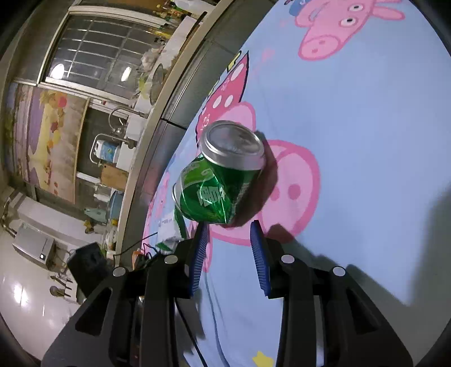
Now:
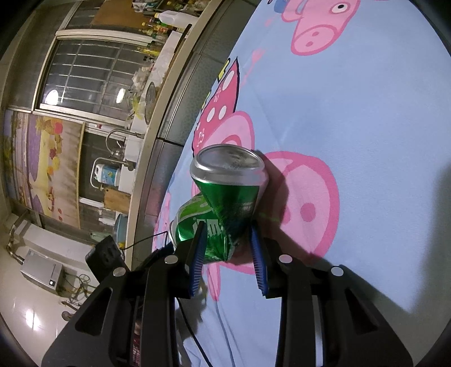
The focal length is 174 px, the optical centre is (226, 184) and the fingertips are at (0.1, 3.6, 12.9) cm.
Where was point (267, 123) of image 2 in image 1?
[268, 115]
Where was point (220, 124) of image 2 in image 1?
[225, 111]
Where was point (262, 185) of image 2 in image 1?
[260, 169]
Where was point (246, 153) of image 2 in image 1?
[251, 137]
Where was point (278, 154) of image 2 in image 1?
[274, 142]
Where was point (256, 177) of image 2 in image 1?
[257, 163]
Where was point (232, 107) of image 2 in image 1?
[239, 98]
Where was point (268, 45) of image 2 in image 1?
[278, 45]
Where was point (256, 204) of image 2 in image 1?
[252, 184]
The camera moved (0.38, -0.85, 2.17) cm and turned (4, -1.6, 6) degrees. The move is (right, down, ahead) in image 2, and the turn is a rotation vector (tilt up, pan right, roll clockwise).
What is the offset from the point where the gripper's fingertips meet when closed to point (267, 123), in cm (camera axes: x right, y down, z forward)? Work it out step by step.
Same point in image 1: (268, 115)
Lens distortion: small
With the camera's turn undone = (268, 115) rotated by (-4, 1.6, -6) degrees = (265, 124)
Shift in x = 265 - 267 = -2 px, too small to triangulate
Estimated depth: about 14.5 cm
Right of the camera: about 3.6 cm
Down from the camera: about -5.4 cm
Offset = (right, down, depth) - fingertips = (3.6, -5.4, 14.5) - (0.1, 3.6, 12.9) = (3.5, -9.0, 1.6) cm
Between the fingers? no
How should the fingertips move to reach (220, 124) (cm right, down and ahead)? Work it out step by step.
Same point in image 1: (225, 111)
Lens distortion: small
With the camera's turn undone = (225, 111) rotated by (-4, 1.6, -6) degrees = (223, 125)
Shift in x = 223 - 220 = 3 px, too small to triangulate
Estimated depth: about 24.3 cm
Right of the camera: about -0.9 cm
Down from the camera: about -8.8 cm
Offset = (right, down, depth) - fingertips = (-0.9, -8.8, 24.3) - (0.1, 3.6, 12.9) = (-1.0, -12.4, 11.4) cm
Between the fingers? no
